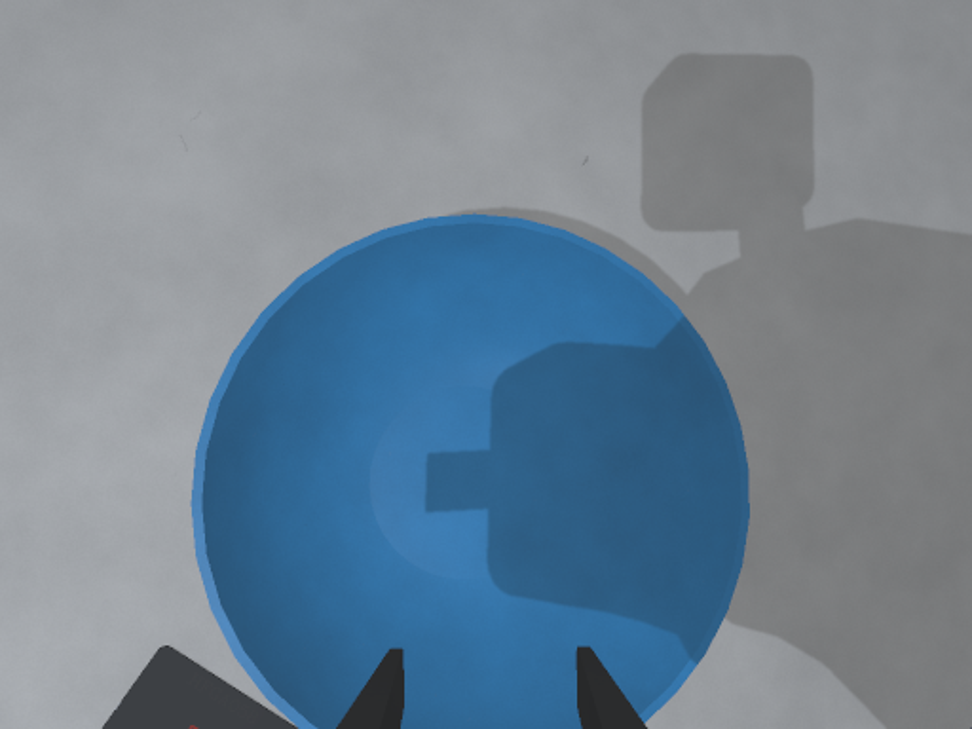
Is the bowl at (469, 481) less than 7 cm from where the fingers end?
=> Nope
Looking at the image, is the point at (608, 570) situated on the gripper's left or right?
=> Right
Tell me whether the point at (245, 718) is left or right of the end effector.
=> Left
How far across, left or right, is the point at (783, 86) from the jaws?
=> Right by 13.3 cm
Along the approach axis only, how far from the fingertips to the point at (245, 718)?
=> 10.9 cm
